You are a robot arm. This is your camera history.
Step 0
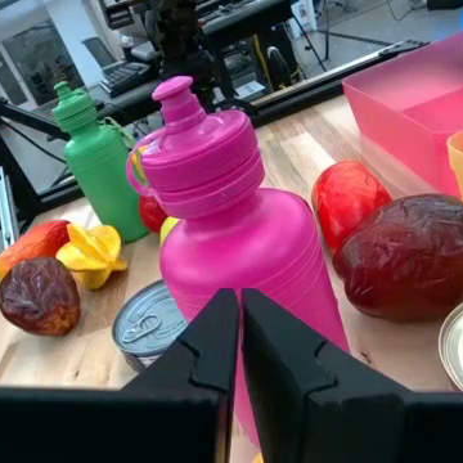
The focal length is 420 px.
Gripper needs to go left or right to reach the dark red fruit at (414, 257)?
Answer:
right
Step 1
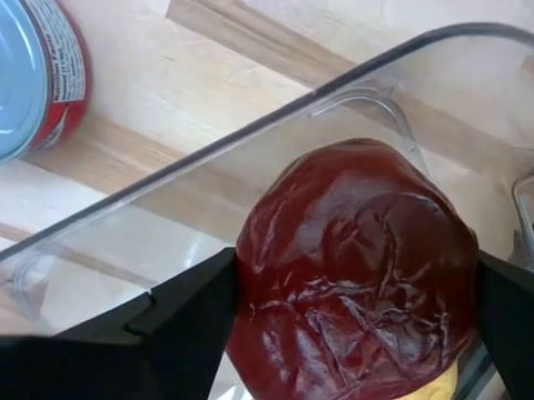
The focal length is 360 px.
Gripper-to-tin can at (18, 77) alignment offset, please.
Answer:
left 123mm, then up 52mm
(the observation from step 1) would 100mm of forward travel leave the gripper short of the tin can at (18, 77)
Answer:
no
